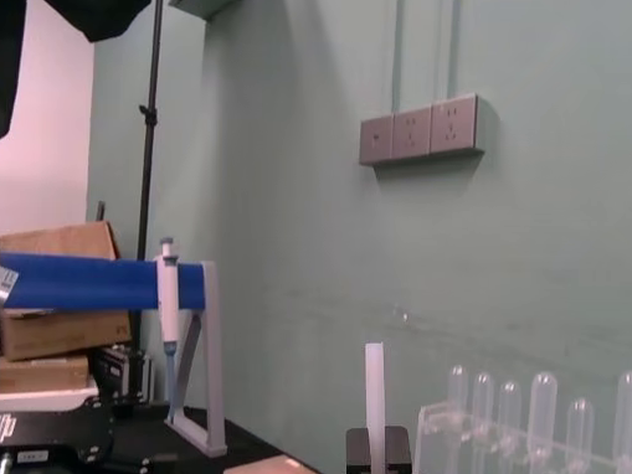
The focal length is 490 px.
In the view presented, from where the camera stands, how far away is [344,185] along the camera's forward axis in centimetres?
105.6

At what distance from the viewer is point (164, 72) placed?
6.129ft

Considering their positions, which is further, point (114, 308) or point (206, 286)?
point (206, 286)

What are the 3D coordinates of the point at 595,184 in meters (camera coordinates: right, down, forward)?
(0.387, -0.073, 0.656)

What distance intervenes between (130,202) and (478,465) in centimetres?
200.1

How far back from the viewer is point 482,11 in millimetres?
827

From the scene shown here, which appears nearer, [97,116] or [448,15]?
[448,15]

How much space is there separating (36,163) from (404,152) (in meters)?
2.13

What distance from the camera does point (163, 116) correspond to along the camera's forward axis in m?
1.85

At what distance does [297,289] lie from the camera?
1151 mm

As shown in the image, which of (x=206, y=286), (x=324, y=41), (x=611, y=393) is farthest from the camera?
(x=324, y=41)

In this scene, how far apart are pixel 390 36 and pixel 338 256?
0.46 m

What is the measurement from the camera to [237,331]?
52.70 inches

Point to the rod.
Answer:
(375, 410)

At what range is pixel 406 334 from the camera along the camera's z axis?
2.915 feet

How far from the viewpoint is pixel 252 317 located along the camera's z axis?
1.29 m

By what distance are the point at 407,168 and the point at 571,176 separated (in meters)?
0.31

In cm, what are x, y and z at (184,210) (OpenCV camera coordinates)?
(-43.3, -8.6, 165.7)
